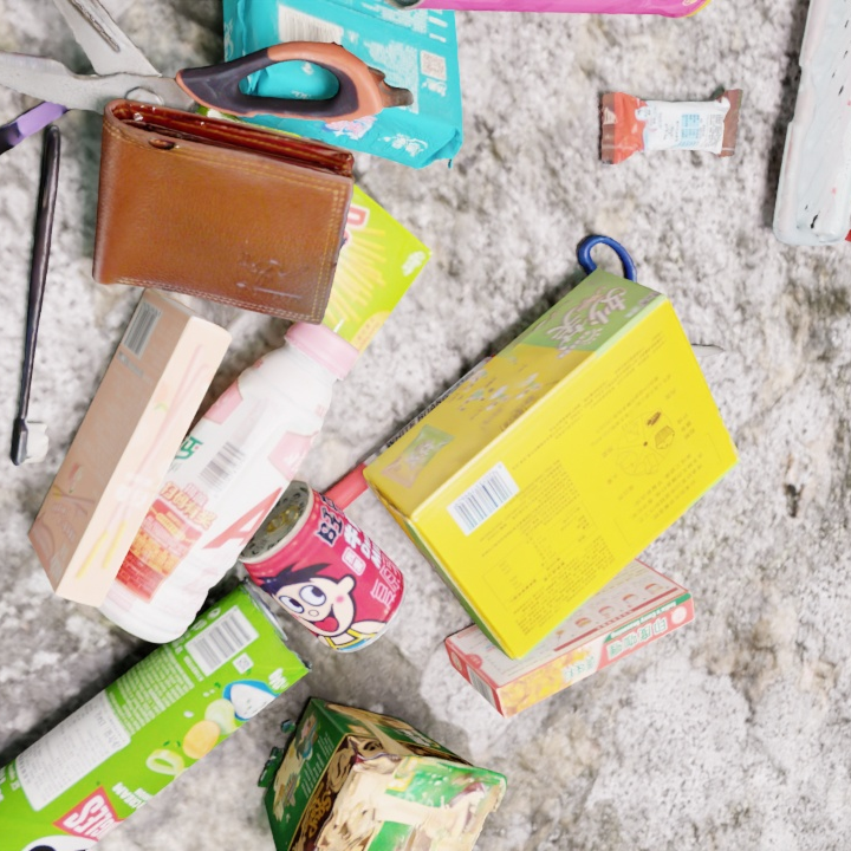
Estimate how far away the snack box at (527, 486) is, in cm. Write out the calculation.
Opposite edges: (433, 567), (690, 345)
Real size ≈ 21.9 cm
Apparent size = √((690 - 433)² + (567 - 345)²) = 340 px
Focal length ≈ 1080 px
Depth = focal length · real size / apparent size = 1080 · 21.9 / 340 = 69.6 cm
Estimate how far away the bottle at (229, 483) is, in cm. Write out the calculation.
Opposite edges: (326, 328), (122, 629)
Real size ≈ 20.4 cm
Apparent size = √((326 - 122)² + (629 - 328)²) = 364 px
Depth = focal length · real size / apparent size = 1080 · 20.4 / 364 = 60.5 cm
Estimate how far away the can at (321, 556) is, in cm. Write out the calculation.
Opposite edges: (264, 520), (387, 626)
Real size ≈ 9.8 cm
Apparent size = √((387 - 264)² + (626 - 520)²) = 162 px
Depth = focal length · real size / apparent size = 1080 · 9.8 / 162 = 65.3 cm
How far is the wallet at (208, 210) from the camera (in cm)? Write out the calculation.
Opposite edges: (98, 184), (344, 232)
Real size ≈ 12.4 cm
Apparent size = √((344 - 98)² + (232 - 184)²) = 251 px
Depth = focal length · real size / apparent size = 1080 · 12.4 / 251 = 53.4 cm
